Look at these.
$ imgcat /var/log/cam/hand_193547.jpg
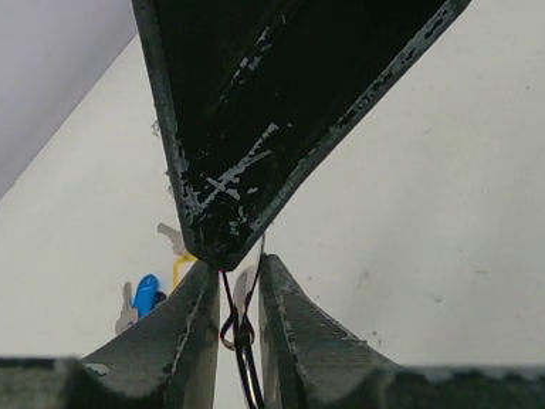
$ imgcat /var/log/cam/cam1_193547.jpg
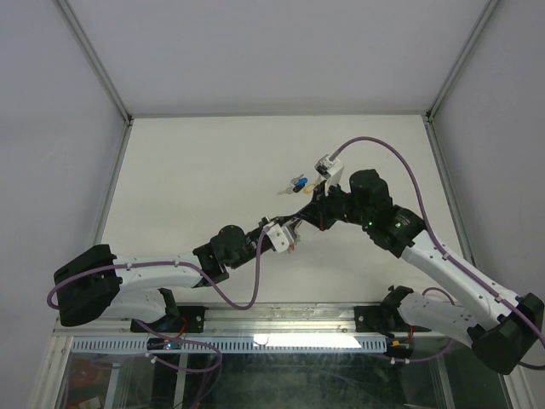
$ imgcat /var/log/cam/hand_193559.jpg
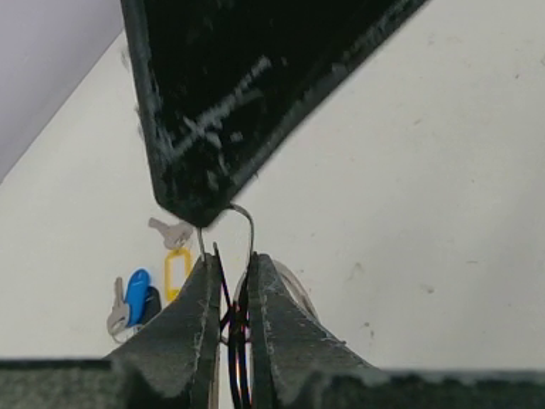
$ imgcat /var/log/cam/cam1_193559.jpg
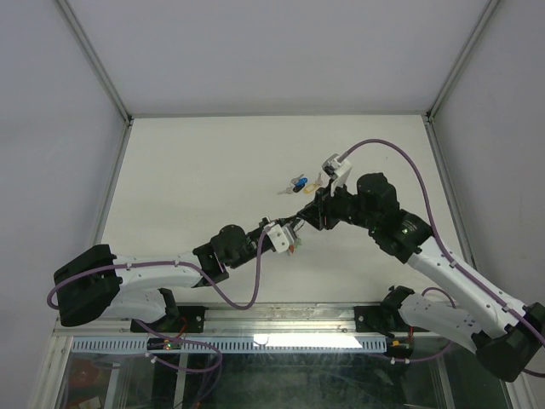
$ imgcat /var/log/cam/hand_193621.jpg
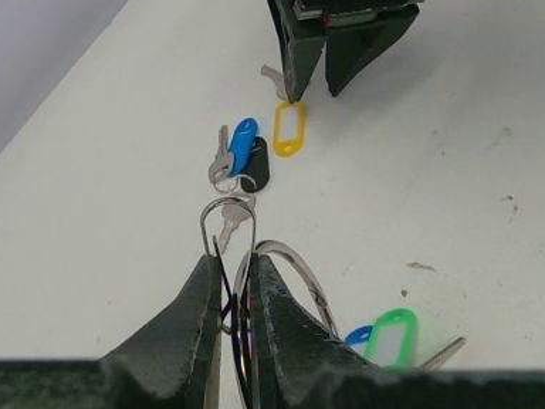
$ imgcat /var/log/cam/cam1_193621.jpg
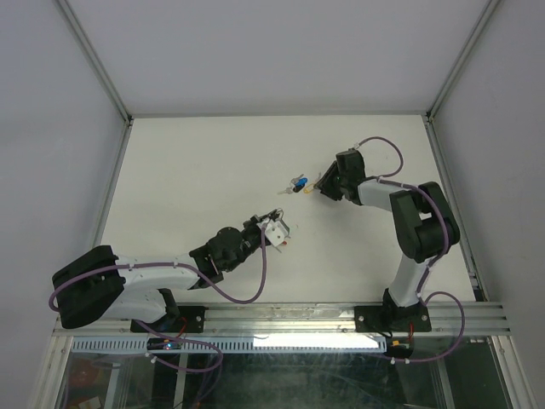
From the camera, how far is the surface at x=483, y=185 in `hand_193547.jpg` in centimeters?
37.3
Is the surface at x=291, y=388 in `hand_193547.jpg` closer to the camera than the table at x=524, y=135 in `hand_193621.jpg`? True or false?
True.
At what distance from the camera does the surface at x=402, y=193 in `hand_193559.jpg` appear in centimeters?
38.7
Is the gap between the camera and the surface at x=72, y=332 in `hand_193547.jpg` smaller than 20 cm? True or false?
False.
